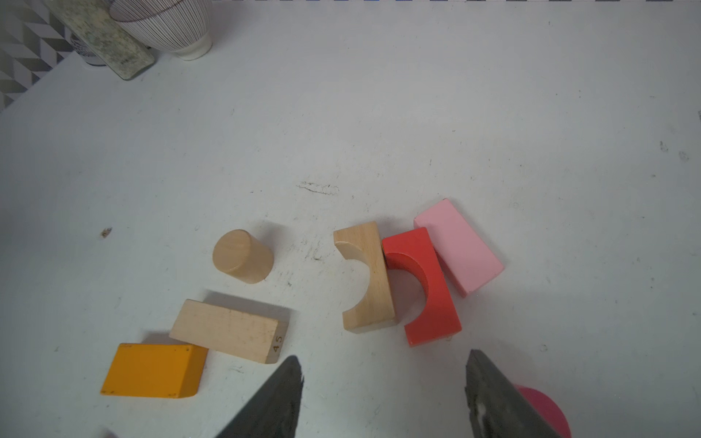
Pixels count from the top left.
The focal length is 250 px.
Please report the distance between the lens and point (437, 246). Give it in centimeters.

~16.5 centimeters

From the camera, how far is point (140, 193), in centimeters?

~24.0 centimeters

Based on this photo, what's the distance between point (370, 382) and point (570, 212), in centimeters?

~17.7 centimeters

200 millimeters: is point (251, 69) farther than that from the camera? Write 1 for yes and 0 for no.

1

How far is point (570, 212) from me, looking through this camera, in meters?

~0.176 meters

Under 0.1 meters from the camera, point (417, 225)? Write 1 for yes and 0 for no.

0

